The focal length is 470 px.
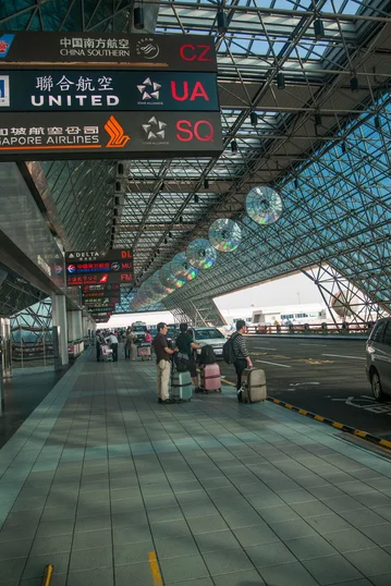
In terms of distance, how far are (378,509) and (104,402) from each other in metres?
8.77

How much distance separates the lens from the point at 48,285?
2115 centimetres

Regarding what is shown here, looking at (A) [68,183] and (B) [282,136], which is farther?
(B) [282,136]

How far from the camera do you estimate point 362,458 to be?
20.2 feet

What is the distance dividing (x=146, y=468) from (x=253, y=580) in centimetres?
306

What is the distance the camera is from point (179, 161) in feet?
106

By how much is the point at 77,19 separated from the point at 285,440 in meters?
10.4

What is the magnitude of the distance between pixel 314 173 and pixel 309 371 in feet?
83.0

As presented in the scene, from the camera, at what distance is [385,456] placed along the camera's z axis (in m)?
6.14

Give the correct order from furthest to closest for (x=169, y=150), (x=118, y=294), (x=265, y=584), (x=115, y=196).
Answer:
1. (x=118, y=294)
2. (x=115, y=196)
3. (x=169, y=150)
4. (x=265, y=584)

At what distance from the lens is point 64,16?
10.5 meters

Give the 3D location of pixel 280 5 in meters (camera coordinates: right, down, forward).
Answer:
(3.18, -10.76, 17.39)

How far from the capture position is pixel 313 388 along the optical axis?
41.4ft

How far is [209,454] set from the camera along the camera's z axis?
6776 millimetres

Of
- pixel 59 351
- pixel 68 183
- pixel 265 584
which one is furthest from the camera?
pixel 59 351

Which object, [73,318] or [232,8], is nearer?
[232,8]

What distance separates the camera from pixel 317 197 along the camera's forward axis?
39.6 meters

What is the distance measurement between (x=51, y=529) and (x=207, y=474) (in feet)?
6.72

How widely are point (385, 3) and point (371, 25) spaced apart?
1.44m

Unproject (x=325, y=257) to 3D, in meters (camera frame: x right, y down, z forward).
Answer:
(11.79, -3.23, 42.87)

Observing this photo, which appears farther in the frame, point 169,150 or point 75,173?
point 75,173

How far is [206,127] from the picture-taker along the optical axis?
244 inches

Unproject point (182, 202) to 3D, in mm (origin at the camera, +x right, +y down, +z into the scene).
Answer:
(-1188, -8248, 42433)
